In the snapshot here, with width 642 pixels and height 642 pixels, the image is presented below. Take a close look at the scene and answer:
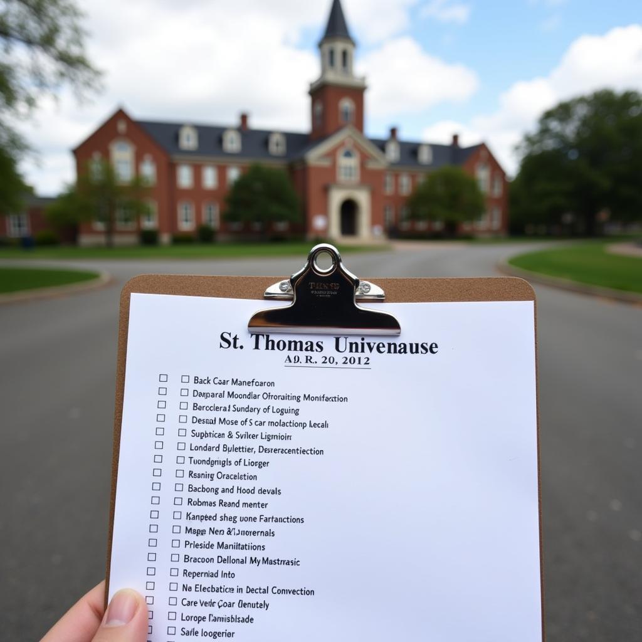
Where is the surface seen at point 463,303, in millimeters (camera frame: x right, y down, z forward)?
(308, -39, 1206)

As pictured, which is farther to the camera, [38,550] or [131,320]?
[38,550]

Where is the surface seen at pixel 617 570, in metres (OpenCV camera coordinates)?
(1.57, 1.32, 2.94)

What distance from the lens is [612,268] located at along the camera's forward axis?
19.1 m

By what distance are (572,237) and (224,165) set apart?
34.1 m

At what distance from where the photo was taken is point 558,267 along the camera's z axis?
771 inches

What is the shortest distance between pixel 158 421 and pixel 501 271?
19.5m

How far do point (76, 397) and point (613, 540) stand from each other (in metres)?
5.12

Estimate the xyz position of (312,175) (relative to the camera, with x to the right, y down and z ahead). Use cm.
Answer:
(-73, -1259, 4800)

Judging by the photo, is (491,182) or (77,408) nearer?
(77,408)

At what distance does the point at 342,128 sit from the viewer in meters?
48.6

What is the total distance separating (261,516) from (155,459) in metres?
0.25

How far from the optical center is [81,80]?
53.6 feet

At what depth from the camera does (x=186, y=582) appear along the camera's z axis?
3.74ft

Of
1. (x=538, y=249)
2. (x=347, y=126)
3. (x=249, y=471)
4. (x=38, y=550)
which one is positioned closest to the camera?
(x=249, y=471)

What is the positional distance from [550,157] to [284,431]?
200 feet

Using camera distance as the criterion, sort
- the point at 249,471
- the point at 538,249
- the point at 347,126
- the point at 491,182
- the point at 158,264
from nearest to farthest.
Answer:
the point at 249,471
the point at 158,264
the point at 538,249
the point at 347,126
the point at 491,182

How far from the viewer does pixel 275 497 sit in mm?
1153

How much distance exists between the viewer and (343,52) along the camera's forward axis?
5112 centimetres

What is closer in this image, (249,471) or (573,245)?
(249,471)

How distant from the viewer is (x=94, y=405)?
572 cm

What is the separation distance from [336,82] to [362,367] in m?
53.7

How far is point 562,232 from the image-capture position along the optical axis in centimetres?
6794
